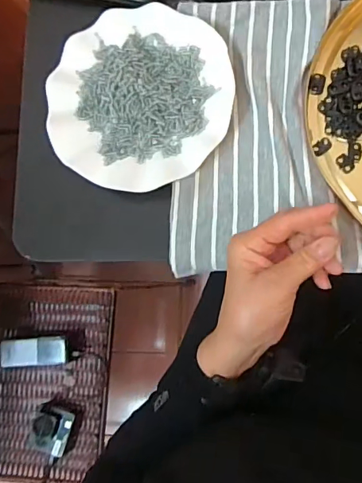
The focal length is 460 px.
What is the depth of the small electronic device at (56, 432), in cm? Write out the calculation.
Endpoints: (53, 405), (53, 459)
Actual size: about 9.6 cm
Size in the image = 459 - 405 = 54 px
Depth = focal length * actual size / size in the image = 460 * 9.6 / 54 = 81.8 cm
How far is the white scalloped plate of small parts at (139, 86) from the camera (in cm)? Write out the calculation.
Endpoints: (46, 97), (234, 97)
Actual size: about 18.7 cm
Size in the image = 234 - 46 = 188 px
Depth = focal length * actual size / size in the image = 460 * 18.7 / 188 = 45.8 cm
